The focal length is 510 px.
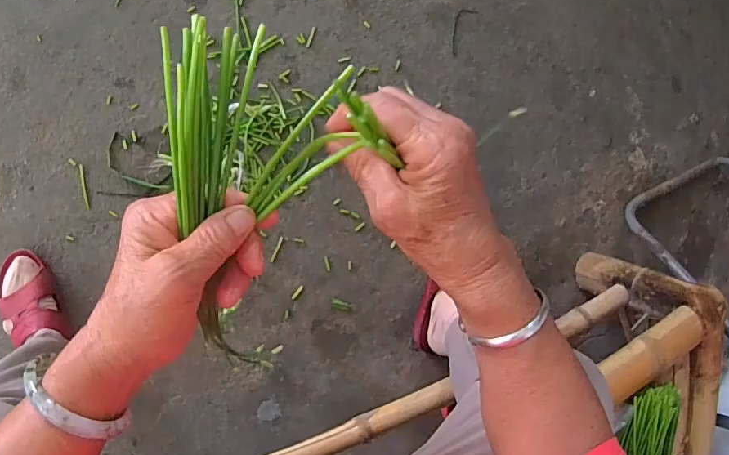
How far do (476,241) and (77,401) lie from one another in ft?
0.78

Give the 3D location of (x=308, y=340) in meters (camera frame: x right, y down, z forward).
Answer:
(-0.083, 0.172, 0.756)

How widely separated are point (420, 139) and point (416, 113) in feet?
0.06

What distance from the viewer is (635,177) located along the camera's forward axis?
89.0 cm

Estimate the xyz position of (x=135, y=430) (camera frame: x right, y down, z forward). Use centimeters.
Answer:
(-35.4, 32.5, 69.7)

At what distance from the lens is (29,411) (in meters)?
0.23

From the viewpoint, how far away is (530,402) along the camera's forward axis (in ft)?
0.95

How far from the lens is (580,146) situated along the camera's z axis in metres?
0.85

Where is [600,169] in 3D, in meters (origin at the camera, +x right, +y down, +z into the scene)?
(0.447, -0.114, 0.867)

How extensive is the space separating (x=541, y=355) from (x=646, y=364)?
1.247ft

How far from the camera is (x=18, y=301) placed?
23.16 inches

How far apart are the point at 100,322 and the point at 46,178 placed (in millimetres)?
512

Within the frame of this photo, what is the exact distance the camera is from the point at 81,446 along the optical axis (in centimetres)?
23.6

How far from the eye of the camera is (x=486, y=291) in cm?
27.7

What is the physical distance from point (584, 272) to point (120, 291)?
798 millimetres

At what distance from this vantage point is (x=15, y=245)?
0.61 metres

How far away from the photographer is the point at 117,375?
245mm
